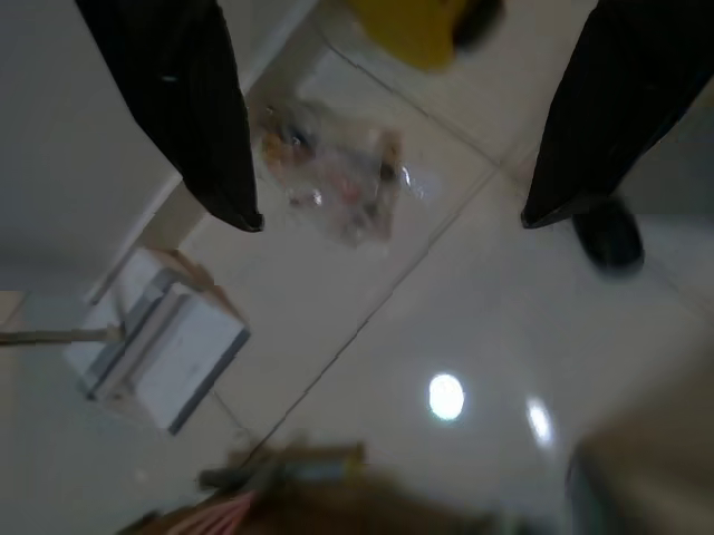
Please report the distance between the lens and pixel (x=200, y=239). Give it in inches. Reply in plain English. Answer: That's 32.2 inches.
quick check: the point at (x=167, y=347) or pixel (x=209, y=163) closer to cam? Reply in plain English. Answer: Pixel (x=209, y=163) is nearer.
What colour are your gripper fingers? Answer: Black
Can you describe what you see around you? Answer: I'm looking at a shiny, light tiled floor with lights reflecting off it, and my two dark gripper fingers come in from the top. A clear plastic bag with small colourful things in it lies near the wall, with a yellow object close to it and a white and grey object on the left. More items are blurred along the bottom edge.
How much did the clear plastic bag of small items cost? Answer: I can't tell what it cost just by looking at it.
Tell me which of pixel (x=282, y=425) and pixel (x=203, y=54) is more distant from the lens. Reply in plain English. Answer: pixel (x=282, y=425)
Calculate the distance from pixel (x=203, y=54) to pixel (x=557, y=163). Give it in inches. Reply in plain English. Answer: About 2.8 inches apart.
